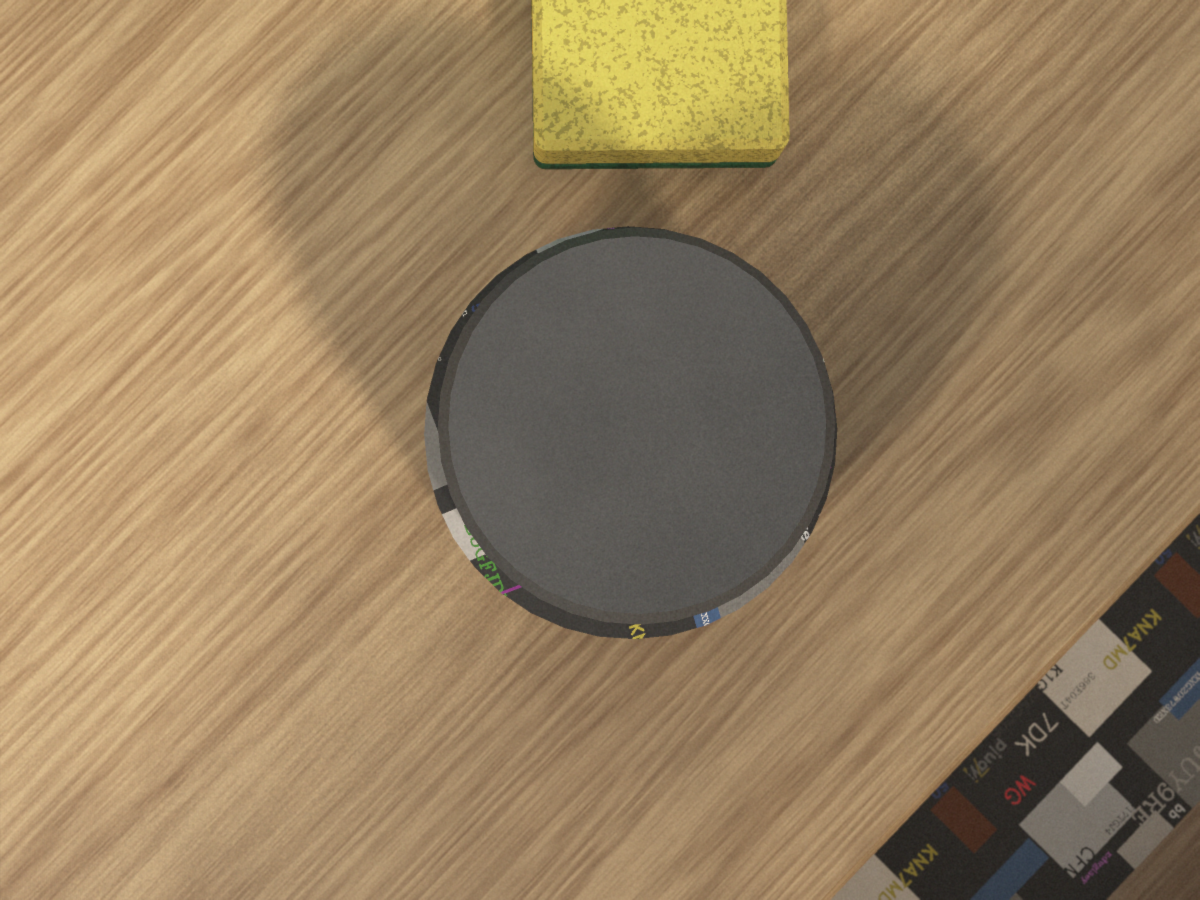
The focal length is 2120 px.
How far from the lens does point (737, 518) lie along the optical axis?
391mm

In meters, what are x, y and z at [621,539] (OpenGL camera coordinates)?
(0.004, -0.016, -0.390)

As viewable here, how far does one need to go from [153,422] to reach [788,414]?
16.3 centimetres

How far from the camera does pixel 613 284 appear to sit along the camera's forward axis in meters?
0.39

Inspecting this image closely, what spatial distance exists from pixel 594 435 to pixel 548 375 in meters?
0.01

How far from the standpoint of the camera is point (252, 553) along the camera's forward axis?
18.93 inches

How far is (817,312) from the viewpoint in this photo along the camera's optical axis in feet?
1.61

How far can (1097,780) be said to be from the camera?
4.267 feet

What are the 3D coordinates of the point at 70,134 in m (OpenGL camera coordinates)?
(-0.121, 0.072, -0.485)

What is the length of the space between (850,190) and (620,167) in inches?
2.12

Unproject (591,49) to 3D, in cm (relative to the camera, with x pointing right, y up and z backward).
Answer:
(-0.2, 8.8, -46.6)

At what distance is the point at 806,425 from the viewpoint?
392mm

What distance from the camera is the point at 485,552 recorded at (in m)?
0.39

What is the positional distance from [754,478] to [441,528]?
0.371 ft

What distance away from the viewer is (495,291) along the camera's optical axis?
39.3 centimetres

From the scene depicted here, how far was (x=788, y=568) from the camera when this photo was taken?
486mm

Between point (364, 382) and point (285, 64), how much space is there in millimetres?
76

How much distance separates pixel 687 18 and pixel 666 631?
143 millimetres

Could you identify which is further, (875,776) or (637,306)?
(875,776)

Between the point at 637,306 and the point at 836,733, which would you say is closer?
the point at 637,306
